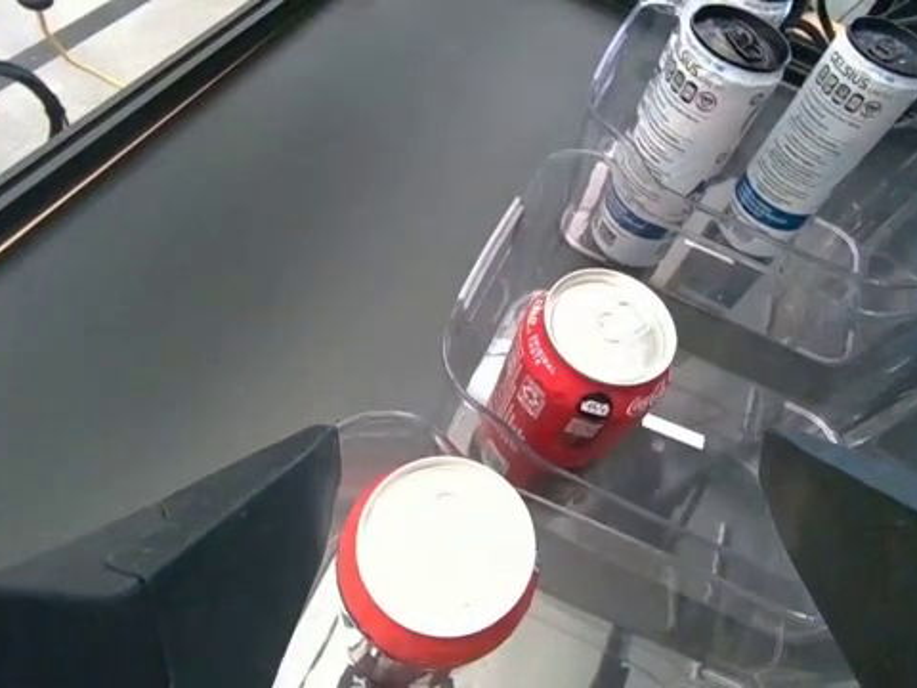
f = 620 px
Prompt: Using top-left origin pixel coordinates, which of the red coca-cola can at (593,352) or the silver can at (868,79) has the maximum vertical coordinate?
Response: the red coca-cola can

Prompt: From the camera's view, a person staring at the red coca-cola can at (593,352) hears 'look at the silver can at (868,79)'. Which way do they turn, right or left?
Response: right

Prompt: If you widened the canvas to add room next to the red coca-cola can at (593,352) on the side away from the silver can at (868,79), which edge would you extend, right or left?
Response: left

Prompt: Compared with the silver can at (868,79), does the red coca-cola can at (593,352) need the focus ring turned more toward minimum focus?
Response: yes

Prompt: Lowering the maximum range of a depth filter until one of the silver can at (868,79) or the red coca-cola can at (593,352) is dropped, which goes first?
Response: the silver can

